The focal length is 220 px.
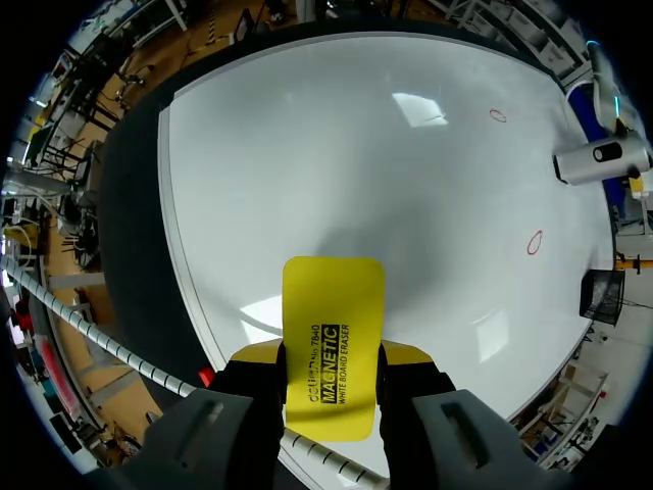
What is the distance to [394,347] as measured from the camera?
0.090 m

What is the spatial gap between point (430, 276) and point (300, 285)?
116 mm

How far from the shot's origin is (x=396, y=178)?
0.161m

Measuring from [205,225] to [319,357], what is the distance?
140 mm

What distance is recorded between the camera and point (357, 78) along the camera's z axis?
6.42 inches

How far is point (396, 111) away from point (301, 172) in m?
0.107

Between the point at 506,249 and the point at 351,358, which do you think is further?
the point at 506,249

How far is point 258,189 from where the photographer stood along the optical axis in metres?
0.159

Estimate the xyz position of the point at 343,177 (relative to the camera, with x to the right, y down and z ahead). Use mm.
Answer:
(9, -56, 160)

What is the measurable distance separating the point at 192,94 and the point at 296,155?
0.169 meters

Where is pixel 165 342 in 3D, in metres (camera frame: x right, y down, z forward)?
(-0.169, 0.094, 0.155)

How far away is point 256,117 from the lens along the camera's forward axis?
0.526 ft

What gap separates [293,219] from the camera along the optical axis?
0.159 meters

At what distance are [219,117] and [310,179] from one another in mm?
118

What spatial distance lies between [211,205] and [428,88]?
9.61 inches

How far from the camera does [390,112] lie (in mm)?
163

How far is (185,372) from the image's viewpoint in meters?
0.155

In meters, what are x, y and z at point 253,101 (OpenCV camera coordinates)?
(-0.075, -0.142, 0.161)

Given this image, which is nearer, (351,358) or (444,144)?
(351,358)

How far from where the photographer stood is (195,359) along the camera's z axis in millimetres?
156
